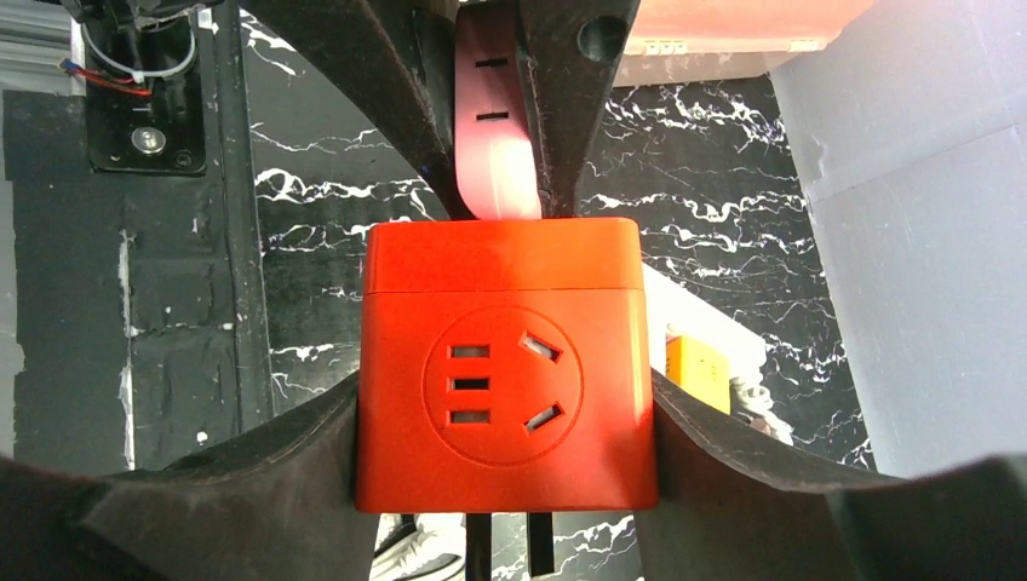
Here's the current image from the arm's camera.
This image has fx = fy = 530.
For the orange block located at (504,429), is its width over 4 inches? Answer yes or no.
No
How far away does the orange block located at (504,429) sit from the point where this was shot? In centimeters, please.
10
